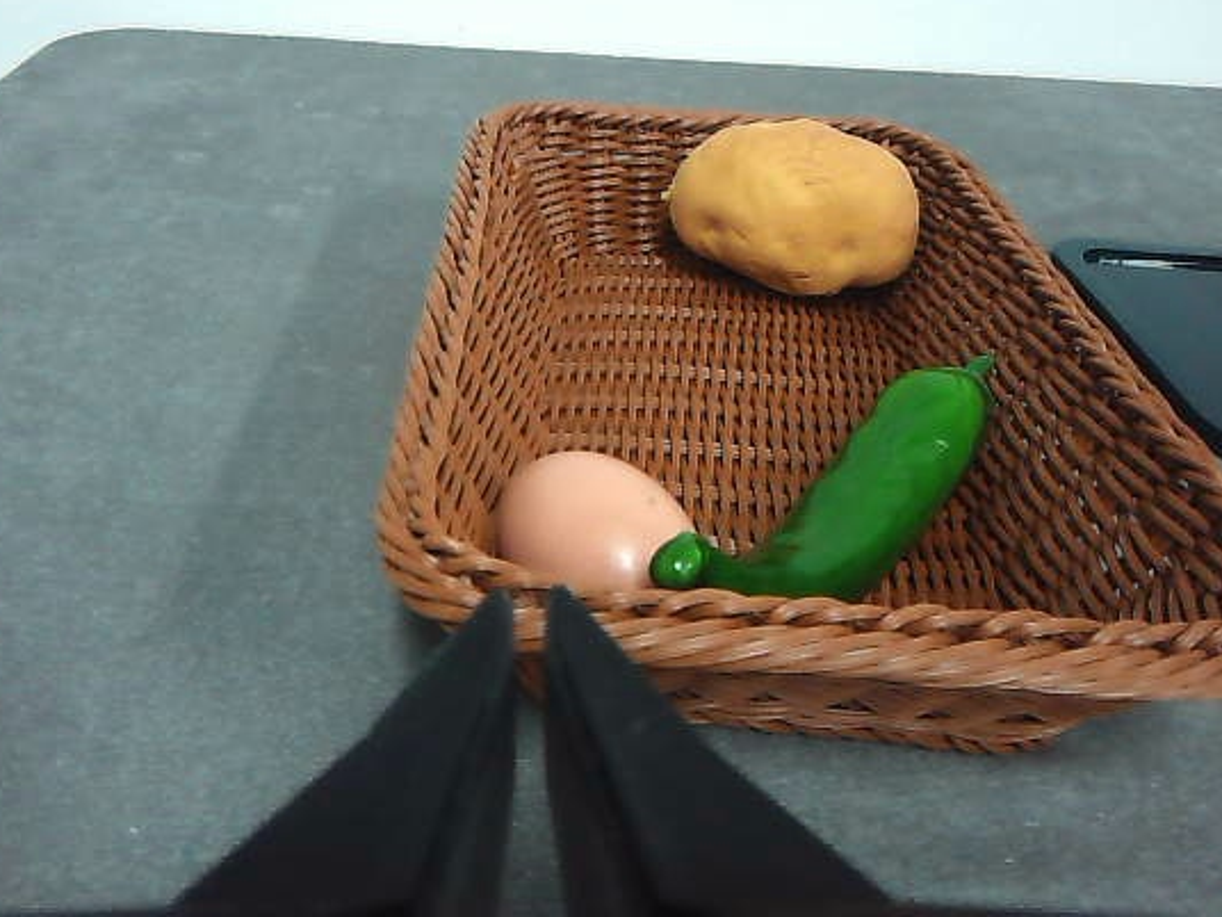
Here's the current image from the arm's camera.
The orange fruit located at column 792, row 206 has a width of 64 mm.
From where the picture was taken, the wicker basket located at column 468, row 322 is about 284 mm away.
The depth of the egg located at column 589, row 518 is 241 mm.
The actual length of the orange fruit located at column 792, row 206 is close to 92 mm.
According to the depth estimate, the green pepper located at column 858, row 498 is 270 mm from the camera.
